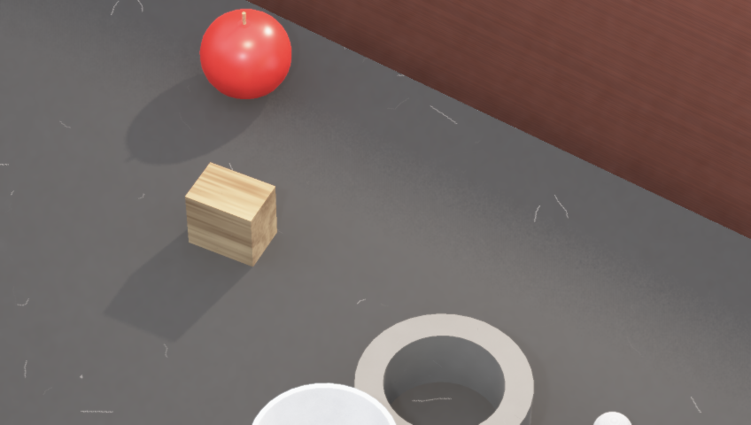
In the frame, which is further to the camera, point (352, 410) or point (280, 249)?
point (280, 249)

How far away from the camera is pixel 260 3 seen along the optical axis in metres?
2.358

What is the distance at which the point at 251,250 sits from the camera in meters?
1.572

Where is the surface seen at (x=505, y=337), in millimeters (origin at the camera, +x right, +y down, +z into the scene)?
(82, 79, 1484)

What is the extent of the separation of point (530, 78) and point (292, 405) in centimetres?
85.2

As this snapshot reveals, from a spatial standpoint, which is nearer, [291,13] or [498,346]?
[498,346]

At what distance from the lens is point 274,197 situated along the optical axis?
1578 millimetres

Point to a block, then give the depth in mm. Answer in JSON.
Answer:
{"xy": [231, 214], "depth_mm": 1555}

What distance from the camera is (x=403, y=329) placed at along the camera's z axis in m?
1.488

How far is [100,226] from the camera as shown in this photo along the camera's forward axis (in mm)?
1609

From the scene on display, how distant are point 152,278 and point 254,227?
3.10 inches

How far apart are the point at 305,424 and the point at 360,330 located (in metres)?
0.147

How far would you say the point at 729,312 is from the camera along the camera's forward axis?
61.46 inches

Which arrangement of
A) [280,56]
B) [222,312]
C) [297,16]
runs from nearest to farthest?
[222,312] → [280,56] → [297,16]

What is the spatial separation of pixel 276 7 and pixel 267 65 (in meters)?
0.703

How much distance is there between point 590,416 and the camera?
150.3 centimetres

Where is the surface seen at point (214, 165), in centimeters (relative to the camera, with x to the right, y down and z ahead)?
(-10.8, -3.2, 158.4)

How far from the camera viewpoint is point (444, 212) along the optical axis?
161.9 cm
